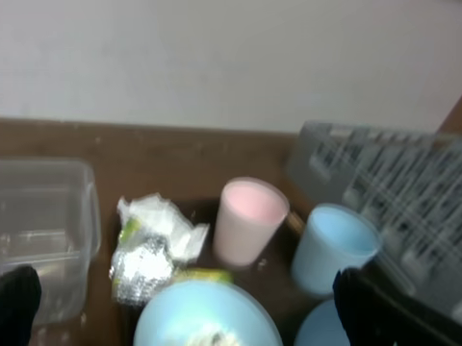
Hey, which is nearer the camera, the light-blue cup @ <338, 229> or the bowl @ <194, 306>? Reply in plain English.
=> Pretty sure it's the bowl.
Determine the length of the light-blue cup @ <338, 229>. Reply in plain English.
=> around 107 mm
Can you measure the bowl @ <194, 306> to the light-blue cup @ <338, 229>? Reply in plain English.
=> approx 202 mm
